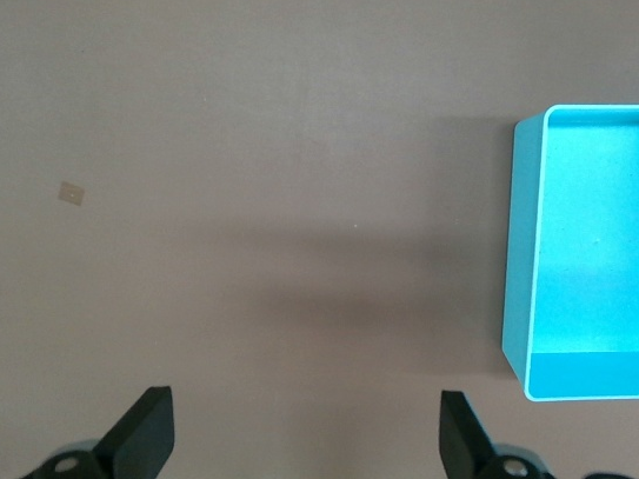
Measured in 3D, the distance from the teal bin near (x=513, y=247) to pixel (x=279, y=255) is 29.0 cm.
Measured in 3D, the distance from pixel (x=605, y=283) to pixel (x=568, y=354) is 10.6 cm.
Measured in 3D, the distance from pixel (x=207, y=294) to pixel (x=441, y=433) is 48.9 cm.
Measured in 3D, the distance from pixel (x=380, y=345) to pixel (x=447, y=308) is 10.0 cm.
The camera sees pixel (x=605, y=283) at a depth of 56.9 cm.
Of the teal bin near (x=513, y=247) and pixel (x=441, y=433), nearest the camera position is pixel (x=441, y=433).
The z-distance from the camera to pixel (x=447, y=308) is 58.6 cm.
